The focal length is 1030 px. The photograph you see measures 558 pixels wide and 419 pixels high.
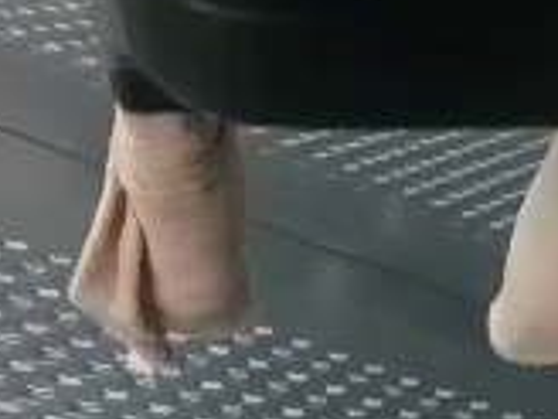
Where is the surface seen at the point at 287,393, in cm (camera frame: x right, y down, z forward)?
(0.4, 8.4, 47.3)

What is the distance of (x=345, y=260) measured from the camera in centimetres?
54.8

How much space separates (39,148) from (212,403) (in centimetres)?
15.6

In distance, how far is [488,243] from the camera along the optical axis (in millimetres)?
608

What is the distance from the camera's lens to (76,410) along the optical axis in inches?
16.78

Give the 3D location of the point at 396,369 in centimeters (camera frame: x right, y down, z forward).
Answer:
(5.8, 8.0, 51.0)

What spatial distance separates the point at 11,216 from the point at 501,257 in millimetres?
283

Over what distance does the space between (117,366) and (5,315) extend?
0.052 m

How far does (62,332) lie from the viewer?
0.447m

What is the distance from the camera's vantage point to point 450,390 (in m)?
0.516

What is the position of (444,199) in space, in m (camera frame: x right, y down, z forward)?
(0.100, -0.006, 0.619)

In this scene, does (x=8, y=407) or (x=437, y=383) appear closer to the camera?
(x=8, y=407)

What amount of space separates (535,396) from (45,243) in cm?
26.2

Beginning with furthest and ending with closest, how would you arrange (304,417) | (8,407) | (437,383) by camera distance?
(437,383)
(304,417)
(8,407)

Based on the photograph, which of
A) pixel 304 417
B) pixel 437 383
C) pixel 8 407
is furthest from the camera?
pixel 437 383

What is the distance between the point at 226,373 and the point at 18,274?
101 millimetres

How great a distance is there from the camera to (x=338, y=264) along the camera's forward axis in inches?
21.46

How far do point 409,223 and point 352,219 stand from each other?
3.9 centimetres

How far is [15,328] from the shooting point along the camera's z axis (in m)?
0.439

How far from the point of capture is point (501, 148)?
2.240 ft

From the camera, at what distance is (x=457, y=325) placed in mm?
549

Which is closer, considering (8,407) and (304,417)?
(8,407)
